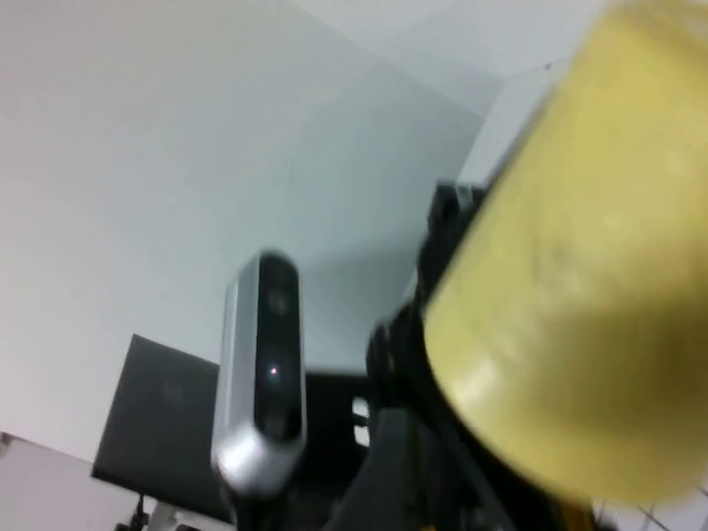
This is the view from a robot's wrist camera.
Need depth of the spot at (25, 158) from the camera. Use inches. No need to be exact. From the viewpoint of this photo, the spot at (25, 158) is 39 inches away.
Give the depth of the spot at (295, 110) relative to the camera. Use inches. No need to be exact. In camera coordinates, the spot at (295, 110) has a depth of 42 inches.
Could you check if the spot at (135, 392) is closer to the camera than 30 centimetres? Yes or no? no
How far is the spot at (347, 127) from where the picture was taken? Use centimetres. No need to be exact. The spot at (347, 127) is at a depth of 110 centimetres.
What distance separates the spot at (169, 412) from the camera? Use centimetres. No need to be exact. The camera sees the spot at (169, 412) at a depth of 75 centimetres.
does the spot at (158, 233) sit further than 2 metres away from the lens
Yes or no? no
